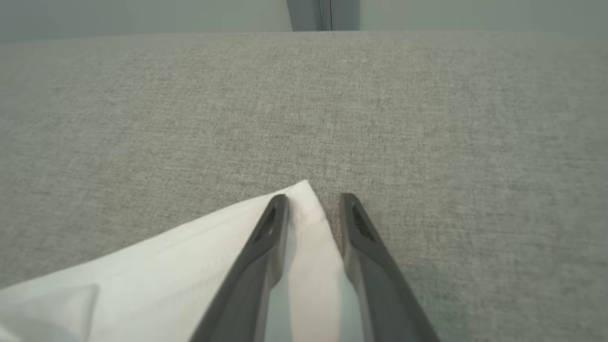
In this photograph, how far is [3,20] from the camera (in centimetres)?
51.3

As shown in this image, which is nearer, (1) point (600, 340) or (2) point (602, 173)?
(1) point (600, 340)

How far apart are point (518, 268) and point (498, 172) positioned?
0.098 ft

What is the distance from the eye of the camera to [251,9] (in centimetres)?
42.9

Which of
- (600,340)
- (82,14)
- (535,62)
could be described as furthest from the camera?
(82,14)

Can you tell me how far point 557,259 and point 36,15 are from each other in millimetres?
760

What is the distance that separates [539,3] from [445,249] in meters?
0.431

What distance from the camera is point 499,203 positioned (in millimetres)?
87

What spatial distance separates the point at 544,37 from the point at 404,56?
69 mm

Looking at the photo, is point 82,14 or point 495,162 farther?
point 82,14

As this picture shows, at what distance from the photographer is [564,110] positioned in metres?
0.109

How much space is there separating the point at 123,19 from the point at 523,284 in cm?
61.8

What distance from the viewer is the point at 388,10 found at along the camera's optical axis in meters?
0.397

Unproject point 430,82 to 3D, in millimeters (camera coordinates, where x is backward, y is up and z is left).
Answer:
(-120, 37, -53)

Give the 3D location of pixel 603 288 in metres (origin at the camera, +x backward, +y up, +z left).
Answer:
(-0.077, -0.034, -0.087)

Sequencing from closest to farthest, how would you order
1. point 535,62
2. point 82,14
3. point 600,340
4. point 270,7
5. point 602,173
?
point 600,340
point 602,173
point 535,62
point 270,7
point 82,14

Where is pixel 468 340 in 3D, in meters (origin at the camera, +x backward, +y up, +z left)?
(-0.075, -0.047, -0.045)

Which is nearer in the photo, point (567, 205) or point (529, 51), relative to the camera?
point (567, 205)

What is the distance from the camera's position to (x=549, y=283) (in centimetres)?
7.9

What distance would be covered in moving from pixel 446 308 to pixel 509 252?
26 mm

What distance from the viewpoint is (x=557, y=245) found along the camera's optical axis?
0.275ft

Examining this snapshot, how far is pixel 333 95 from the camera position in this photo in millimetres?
122

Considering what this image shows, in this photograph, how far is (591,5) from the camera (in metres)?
0.330
